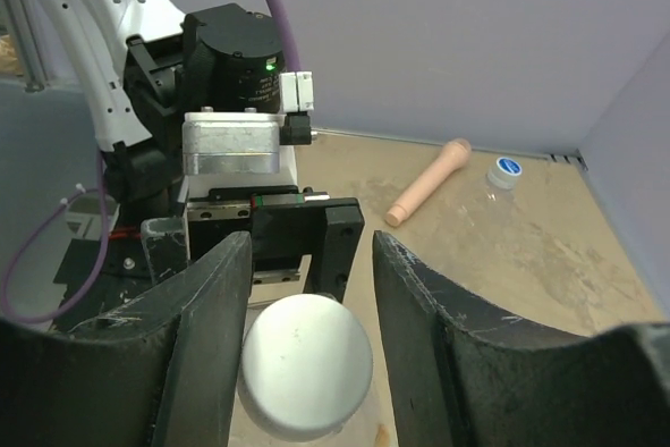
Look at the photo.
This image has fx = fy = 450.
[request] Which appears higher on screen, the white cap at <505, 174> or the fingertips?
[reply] In the image, the white cap at <505, 174> appears higher than the fingertips.
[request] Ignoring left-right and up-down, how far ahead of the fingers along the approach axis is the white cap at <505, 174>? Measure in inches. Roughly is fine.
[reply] 9 in or so.
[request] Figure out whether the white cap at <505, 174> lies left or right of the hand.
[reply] Right, that's it.
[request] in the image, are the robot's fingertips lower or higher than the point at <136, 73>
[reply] In the image, the robot's fingertips appear lower than the point at <136, 73>.
